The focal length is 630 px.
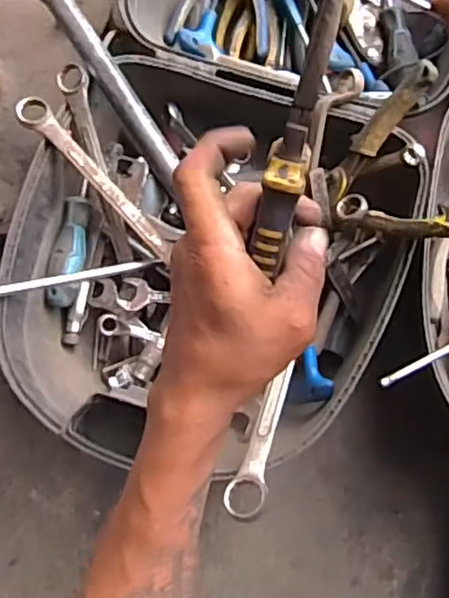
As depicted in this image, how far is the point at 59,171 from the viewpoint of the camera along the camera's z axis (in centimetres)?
64.5

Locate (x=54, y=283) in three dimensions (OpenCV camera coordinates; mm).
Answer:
(-161, -16, 628)

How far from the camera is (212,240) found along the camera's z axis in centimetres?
30.5

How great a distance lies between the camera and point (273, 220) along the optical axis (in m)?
0.303

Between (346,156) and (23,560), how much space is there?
514mm

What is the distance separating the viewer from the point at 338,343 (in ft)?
2.092

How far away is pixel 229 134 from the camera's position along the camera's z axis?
1.052 ft

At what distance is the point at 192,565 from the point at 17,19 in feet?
2.202

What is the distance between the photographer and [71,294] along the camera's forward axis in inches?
25.54

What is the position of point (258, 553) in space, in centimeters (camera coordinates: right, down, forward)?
(3.7, 25.7, 64.2)

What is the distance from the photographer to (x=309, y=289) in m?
0.316

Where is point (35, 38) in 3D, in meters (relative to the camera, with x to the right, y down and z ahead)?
(-0.221, -0.311, 0.767)

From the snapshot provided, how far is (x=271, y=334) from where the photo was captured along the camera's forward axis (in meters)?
0.303

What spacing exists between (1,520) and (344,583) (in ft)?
1.157

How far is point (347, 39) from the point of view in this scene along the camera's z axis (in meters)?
0.704
